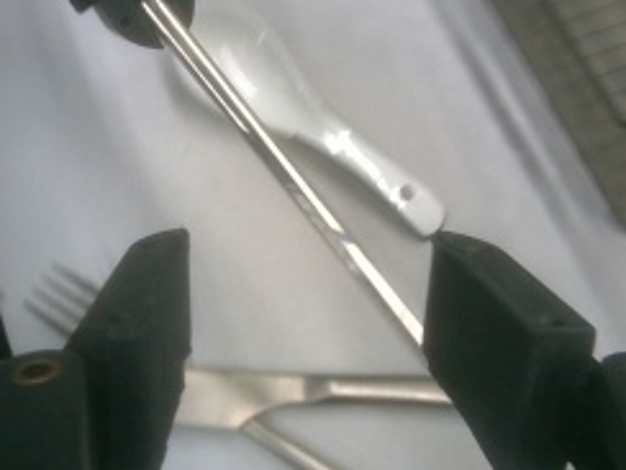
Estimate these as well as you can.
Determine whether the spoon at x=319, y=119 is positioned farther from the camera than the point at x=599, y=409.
yes
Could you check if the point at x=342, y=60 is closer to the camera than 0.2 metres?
no
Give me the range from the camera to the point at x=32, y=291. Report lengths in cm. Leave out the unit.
20.7
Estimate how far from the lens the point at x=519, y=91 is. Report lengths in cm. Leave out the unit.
25.7
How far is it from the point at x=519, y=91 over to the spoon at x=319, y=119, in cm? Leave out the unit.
9.5
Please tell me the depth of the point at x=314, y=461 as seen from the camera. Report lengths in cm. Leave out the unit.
20.0
